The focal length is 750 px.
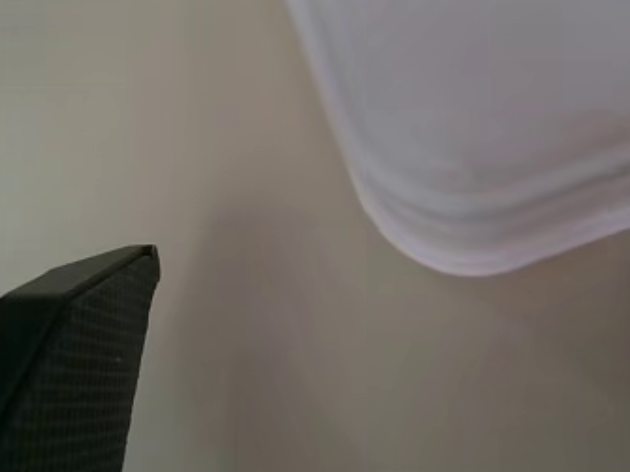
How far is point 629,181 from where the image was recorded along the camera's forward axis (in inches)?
3.60

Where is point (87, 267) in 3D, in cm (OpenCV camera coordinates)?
(-2.6, 0.4, 8.8)

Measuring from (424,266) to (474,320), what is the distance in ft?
0.034

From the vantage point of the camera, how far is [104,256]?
0.094 metres

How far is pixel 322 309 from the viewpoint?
107mm

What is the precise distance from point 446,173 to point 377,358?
0.096ft

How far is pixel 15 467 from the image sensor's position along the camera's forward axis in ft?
0.205

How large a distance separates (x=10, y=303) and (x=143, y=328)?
0.025m

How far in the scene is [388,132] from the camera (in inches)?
3.62

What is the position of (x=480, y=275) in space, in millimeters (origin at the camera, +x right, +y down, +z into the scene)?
(23, 5, 103)

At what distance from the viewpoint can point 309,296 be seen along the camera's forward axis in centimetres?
10.8

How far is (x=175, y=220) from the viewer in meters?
0.115

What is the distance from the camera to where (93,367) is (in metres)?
0.079

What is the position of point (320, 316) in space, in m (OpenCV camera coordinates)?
(0.001, 0.011, 0.107)

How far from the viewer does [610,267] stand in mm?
99
